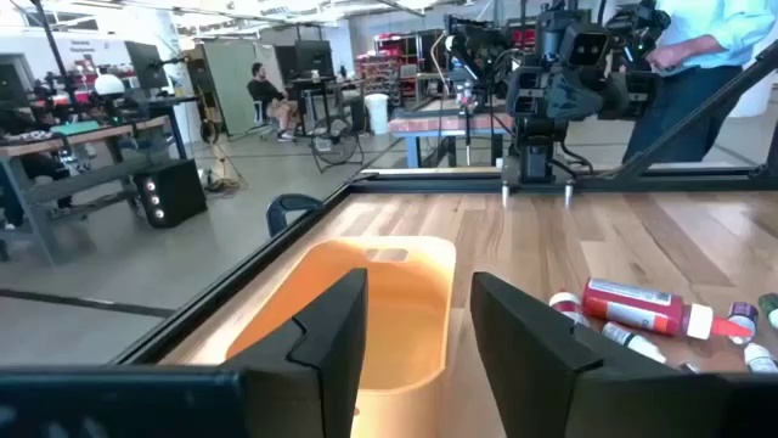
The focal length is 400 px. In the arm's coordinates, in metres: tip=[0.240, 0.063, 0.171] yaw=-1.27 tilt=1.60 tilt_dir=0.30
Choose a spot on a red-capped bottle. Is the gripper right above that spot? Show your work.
Red-capped bottle: pixel (641, 308)
Going straight down, the gripper lands: below the picture
Error right in the picture ≈ 0.195 m
Error up in the picture ≈ 0.206 m
Picture right, in the arm's axes = (cos(yaw), sin(yaw)) = (cos(-1.27), sin(-1.27)) = (0.296, -0.955)
Picture up, in the arm's axes = (-sin(yaw), cos(yaw)) = (0.955, 0.296)
Move = error right × picture right + error up × picture up = 0.195 × (0.296, -0.955) + 0.206 × (0.955, 0.296) = (0.254, -0.125) m
Goal = tip + move = (0.240, 0.063) + (0.254, -0.125) = (0.494, -0.062) m
Distance to move = √(0.254² + (-0.125)²) = 0.283 m
Lined up (within 0.02 m)? 0.283 ≥ 0.02, so no
